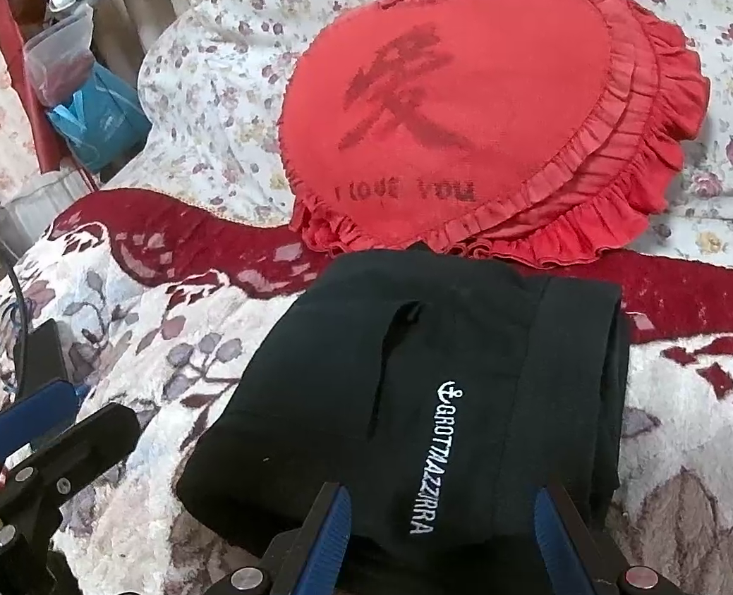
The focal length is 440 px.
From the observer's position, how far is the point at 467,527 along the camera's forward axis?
0.436ft

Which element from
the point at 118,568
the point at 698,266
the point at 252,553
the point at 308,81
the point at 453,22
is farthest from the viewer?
the point at 308,81

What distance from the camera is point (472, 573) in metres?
0.129

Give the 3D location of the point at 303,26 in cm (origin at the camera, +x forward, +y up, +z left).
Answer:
(54.9, 40.4, 10.7)

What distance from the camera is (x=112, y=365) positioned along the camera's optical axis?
413 millimetres

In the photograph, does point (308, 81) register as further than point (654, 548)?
Yes

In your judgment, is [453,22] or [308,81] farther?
[308,81]

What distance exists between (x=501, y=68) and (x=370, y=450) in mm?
294

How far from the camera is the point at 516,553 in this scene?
0.127 meters

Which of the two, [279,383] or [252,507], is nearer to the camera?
[252,507]

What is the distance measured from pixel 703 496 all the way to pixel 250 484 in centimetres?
20.8

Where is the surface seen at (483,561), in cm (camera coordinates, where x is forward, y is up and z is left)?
(12.9, -9.3, -4.0)

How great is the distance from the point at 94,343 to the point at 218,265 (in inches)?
7.45

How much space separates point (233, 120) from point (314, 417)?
57.6 centimetres

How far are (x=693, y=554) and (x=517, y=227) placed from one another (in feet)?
0.862

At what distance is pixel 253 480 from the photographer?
0.176 meters

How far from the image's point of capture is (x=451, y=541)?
0.426ft

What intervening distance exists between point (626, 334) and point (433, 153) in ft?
0.665

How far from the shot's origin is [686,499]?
139mm

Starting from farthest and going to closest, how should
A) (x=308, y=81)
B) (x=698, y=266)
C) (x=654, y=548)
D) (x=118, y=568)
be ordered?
(x=308, y=81) > (x=698, y=266) > (x=118, y=568) > (x=654, y=548)

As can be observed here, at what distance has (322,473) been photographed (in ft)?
0.552

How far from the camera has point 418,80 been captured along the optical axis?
1.091 ft

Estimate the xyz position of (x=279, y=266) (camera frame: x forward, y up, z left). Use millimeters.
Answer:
(413, 32, 83)
